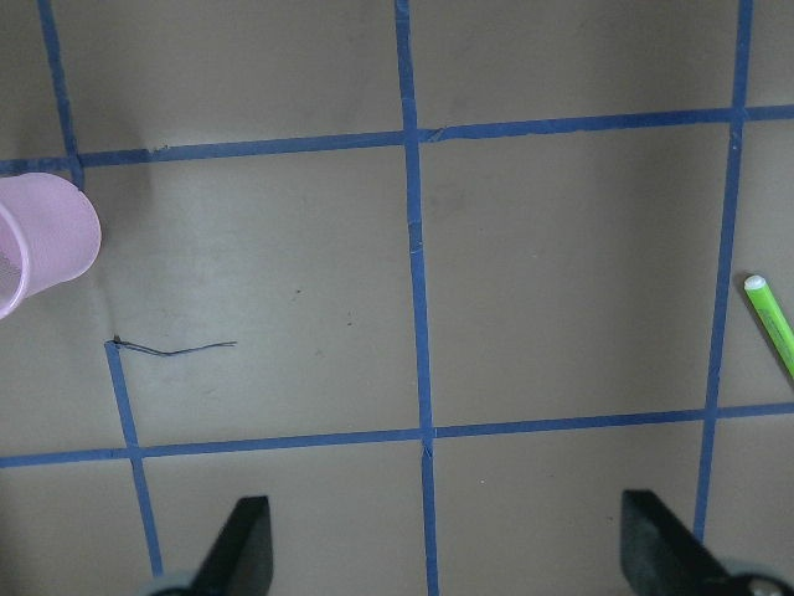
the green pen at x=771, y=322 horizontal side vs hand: right
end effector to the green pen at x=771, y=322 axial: 29.2cm
